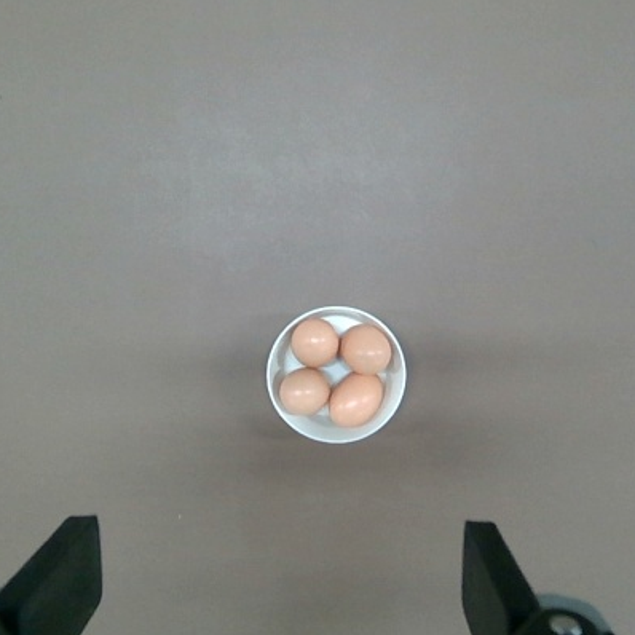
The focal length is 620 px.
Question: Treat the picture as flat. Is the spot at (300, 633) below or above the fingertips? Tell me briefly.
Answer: The spot at (300, 633) appears below the fingertips in the picture.

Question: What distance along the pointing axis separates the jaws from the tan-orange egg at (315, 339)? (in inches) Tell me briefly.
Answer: Roughly 14 inches.

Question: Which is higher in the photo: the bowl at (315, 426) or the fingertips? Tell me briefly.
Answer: In the photo, the bowl at (315, 426) appears higher than the fingertips.

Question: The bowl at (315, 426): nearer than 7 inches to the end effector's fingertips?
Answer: No.

